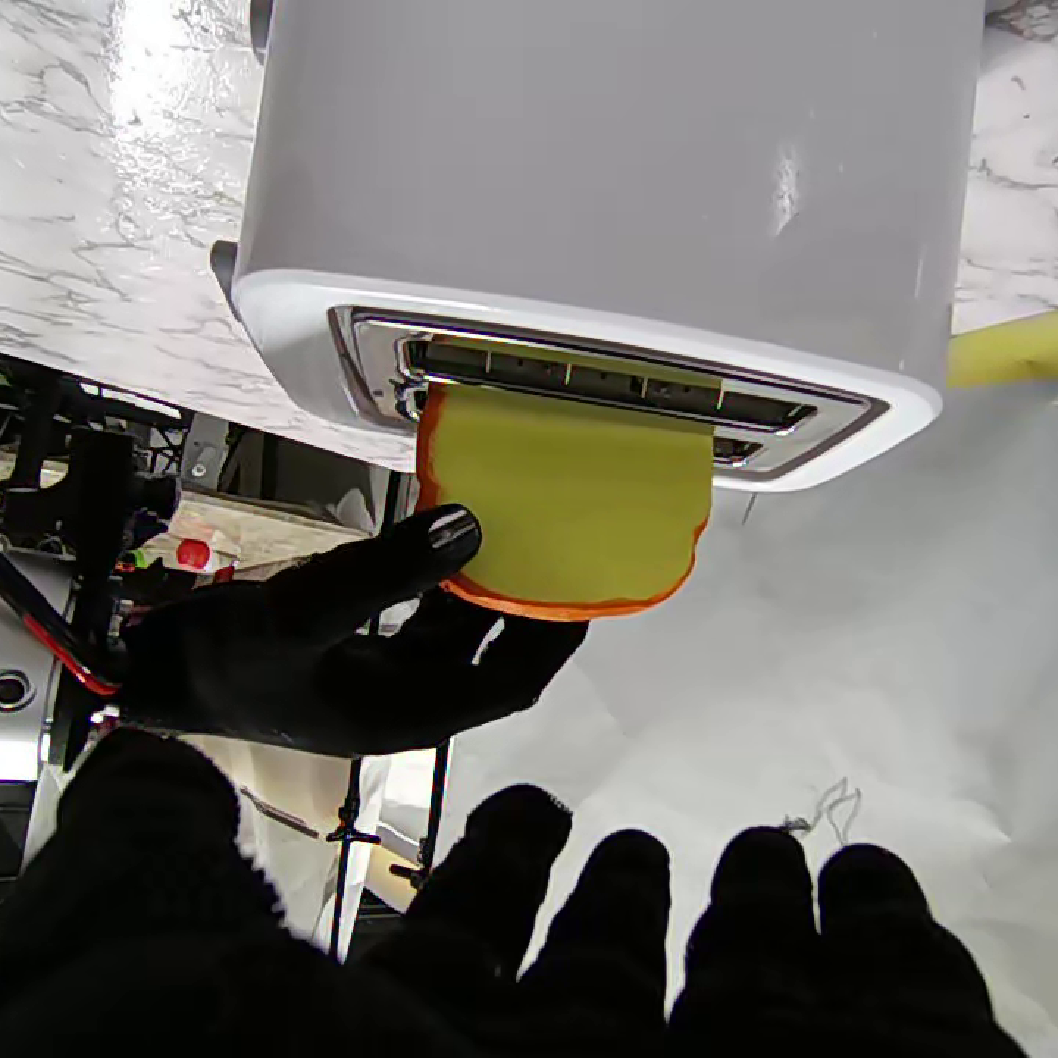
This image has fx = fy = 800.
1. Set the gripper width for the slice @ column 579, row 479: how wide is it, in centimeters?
Approximately 9.6 centimeters.
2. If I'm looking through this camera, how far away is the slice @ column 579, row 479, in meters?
Approximately 0.271 meters.
